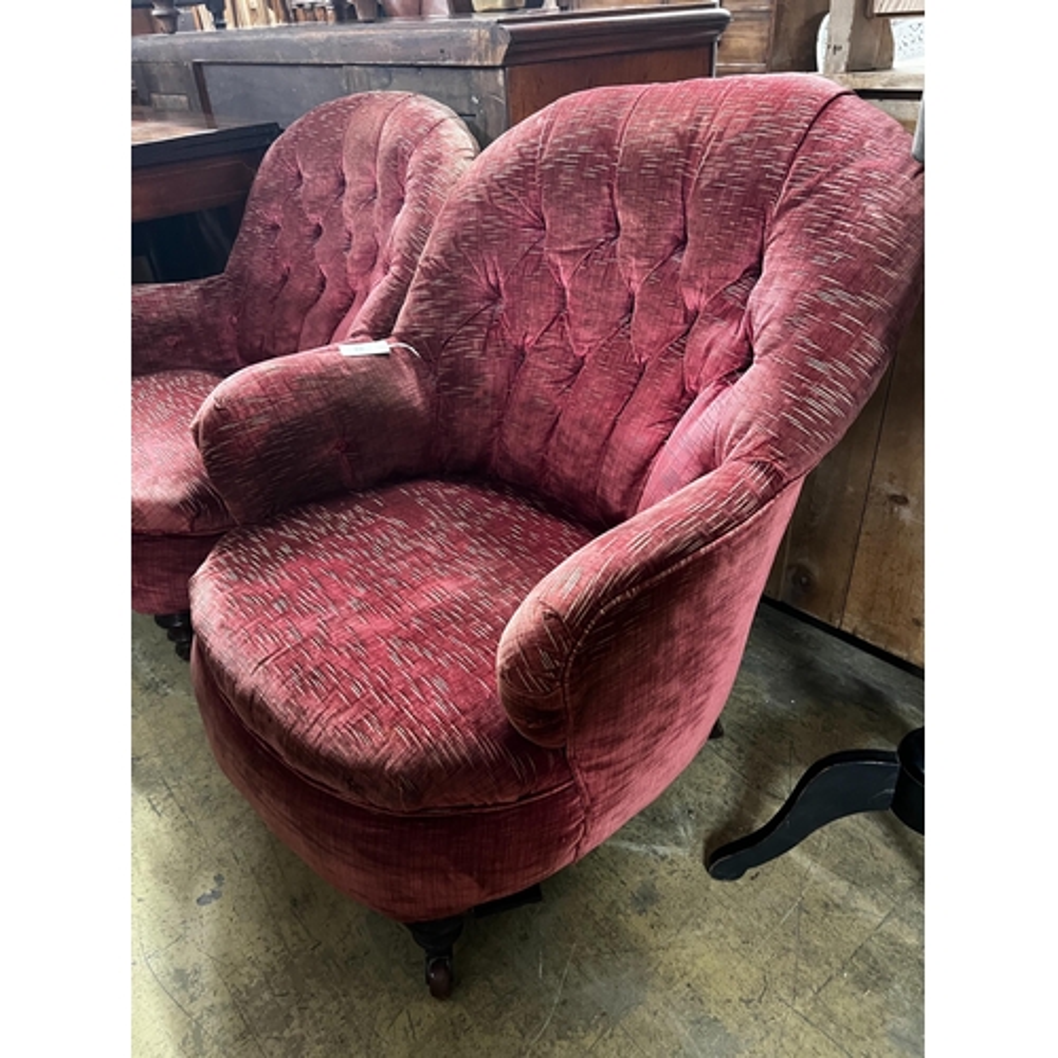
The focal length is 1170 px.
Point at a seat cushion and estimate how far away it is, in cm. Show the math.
Location: (381, 642)
Edge pixels: (204, 566), (563, 752)
Apparent size = sqrt((563 - 204)**2 + (752 - 566)**2) = 404 px
Actual size ~ 44.5 cm
Depth = focal length * actual size / apparent size = 1170 * 44.5 / 404 = 128.9 cm
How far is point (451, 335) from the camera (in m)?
1.577
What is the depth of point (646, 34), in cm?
172.9
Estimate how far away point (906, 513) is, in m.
1.577
